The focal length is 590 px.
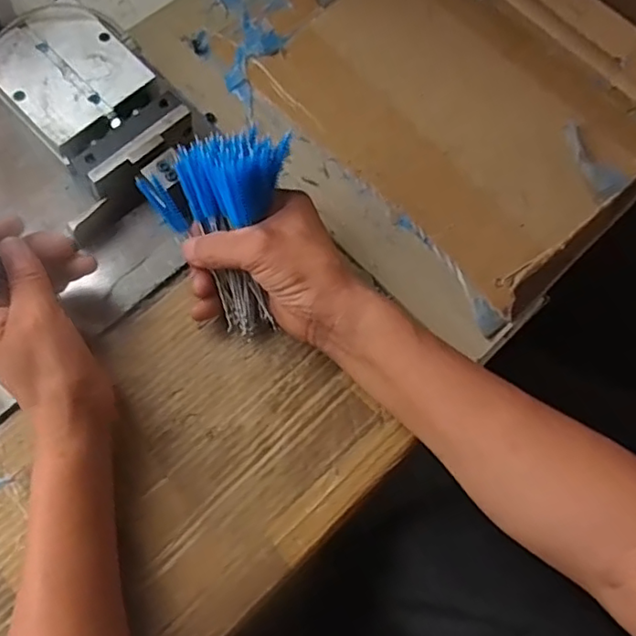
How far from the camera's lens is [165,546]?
38.9cm

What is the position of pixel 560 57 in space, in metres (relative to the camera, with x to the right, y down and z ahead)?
(0.216, -0.237, 0.580)

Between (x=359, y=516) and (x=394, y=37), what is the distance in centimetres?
43.0

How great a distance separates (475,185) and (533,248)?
69 millimetres

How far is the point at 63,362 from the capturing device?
0.334 m

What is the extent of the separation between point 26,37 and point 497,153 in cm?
39.7

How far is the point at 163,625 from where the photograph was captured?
1.224 feet

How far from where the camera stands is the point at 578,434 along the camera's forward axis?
1.259ft

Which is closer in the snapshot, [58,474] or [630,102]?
[58,474]

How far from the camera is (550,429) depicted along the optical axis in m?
0.382

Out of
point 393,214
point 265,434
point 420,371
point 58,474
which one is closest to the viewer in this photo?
point 58,474

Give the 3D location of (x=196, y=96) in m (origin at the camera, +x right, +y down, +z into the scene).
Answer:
(-0.108, -0.191, 0.507)

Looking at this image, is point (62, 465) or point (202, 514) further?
point (202, 514)

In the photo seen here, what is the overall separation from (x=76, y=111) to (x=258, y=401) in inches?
10.17

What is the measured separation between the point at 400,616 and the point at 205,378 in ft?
0.815

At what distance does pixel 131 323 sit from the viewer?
1.410 ft

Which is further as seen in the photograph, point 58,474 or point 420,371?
point 420,371

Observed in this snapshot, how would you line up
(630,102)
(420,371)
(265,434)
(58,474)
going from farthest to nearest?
(630,102) > (265,434) > (420,371) > (58,474)

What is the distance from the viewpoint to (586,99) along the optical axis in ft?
1.859

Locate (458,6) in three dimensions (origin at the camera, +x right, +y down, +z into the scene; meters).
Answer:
(0.126, -0.291, 0.584)

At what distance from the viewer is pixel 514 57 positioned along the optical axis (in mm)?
572

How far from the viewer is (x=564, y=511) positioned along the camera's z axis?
1.222 feet

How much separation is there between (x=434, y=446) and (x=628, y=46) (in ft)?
1.307
